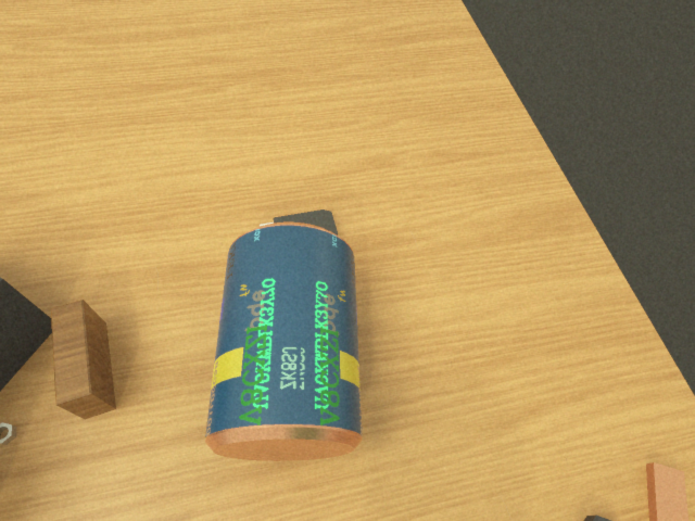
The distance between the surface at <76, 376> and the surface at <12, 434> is 5.5 cm.
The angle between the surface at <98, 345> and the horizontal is 90°.
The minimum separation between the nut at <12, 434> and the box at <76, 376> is 3.4 cm.
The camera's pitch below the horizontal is 59°.
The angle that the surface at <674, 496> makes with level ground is 0°.
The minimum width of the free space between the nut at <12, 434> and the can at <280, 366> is 11.3 cm.
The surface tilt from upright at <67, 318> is 90°.
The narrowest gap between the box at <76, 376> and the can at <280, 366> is 6.0 cm.
